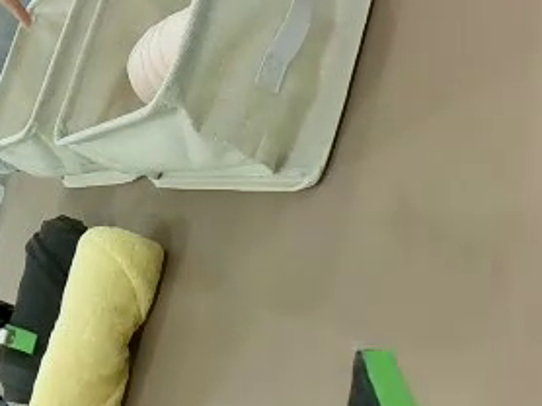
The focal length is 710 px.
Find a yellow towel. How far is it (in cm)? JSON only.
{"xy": [116, 268], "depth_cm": 60.7}
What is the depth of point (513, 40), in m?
0.36
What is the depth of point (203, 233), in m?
0.60
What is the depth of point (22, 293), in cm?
77.9
